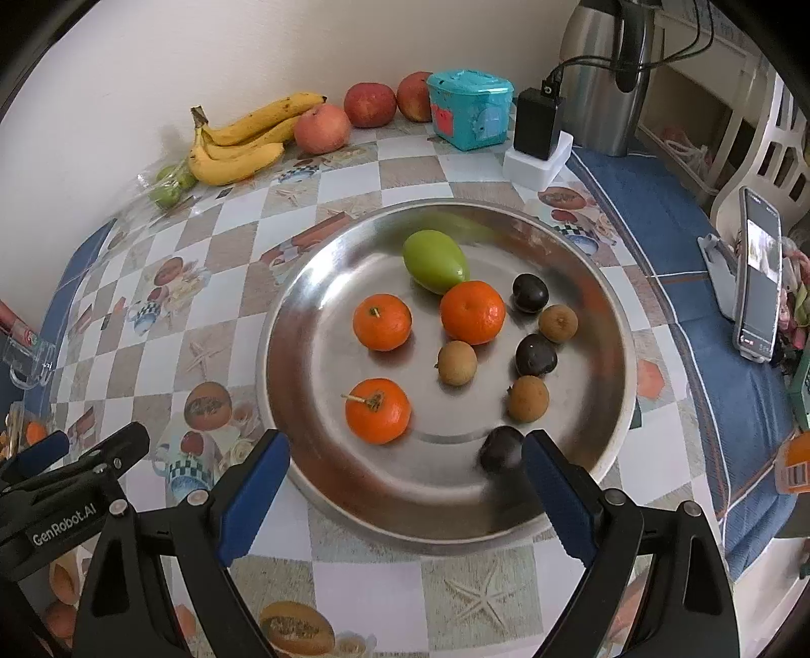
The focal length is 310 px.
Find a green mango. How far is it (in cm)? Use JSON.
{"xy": [434, 261], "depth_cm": 19.8}
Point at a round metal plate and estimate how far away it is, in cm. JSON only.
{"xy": [314, 466], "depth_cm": 15.9}
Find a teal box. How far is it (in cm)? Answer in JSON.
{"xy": [469, 109], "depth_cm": 25.0}
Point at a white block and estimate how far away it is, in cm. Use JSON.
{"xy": [531, 173], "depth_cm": 25.1}
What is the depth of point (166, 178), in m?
0.307
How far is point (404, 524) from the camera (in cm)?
14.1
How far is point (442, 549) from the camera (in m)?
0.123
